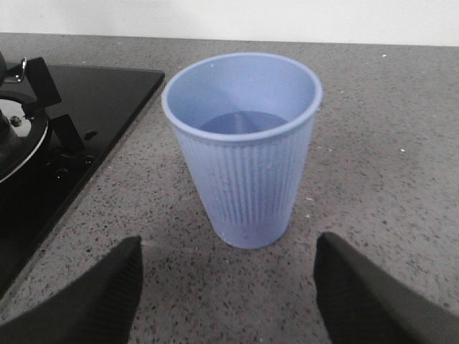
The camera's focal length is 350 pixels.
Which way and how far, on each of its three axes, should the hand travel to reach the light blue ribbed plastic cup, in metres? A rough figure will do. 0.01 right, 0.01 up and 0.06 forward
